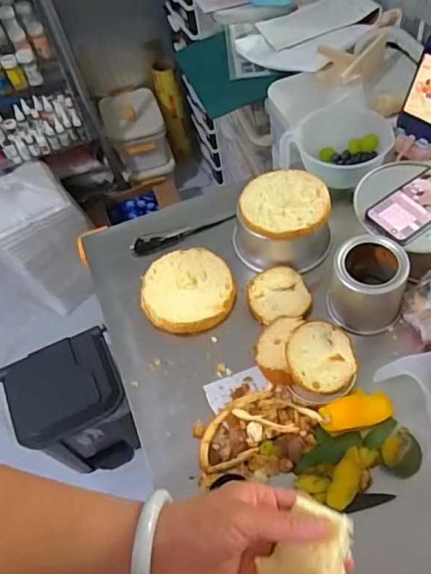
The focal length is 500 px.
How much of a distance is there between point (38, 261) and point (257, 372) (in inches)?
40.05

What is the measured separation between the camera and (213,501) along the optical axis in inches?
14.11

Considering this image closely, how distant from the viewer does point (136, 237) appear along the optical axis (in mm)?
837

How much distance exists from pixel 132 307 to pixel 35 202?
0.799 metres

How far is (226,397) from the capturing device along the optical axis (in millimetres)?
666

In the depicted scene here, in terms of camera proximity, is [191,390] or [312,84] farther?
[312,84]

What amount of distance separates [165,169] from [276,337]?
1.214 m

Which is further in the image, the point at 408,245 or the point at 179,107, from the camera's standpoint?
the point at 179,107

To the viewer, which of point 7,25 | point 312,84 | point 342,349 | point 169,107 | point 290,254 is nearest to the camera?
point 342,349

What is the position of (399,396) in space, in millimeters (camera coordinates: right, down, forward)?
(266, 158, 688)

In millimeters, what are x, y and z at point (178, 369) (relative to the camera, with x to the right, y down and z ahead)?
(-48, 117, 706)

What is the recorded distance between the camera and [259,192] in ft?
2.453

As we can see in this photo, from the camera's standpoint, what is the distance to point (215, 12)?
4.160ft

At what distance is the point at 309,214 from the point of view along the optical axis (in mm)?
713

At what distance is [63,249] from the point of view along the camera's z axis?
1499 millimetres

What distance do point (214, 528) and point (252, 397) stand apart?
310mm

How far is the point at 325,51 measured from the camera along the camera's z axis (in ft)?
3.355

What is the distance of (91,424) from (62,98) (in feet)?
2.977

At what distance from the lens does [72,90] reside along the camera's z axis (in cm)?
152.4

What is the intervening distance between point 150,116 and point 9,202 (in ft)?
1.692

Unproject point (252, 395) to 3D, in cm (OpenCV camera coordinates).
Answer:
(5.1, 14.3, 64.7)

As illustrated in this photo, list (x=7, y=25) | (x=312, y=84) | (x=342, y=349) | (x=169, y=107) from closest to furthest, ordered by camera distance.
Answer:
(x=342, y=349) < (x=312, y=84) < (x=7, y=25) < (x=169, y=107)
